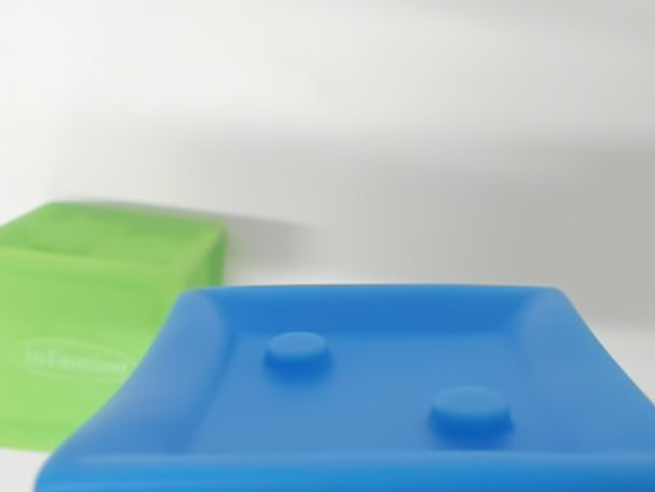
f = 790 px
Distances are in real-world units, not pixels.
pixel (311, 257) / pixel (493, 189) distance	6.0 cm.
camera depth of pixel (302, 8)	23.2 cm.
depth reading for pixel (253, 225)	24.7 cm.
pixel (493, 189) depth value	23.9 cm.
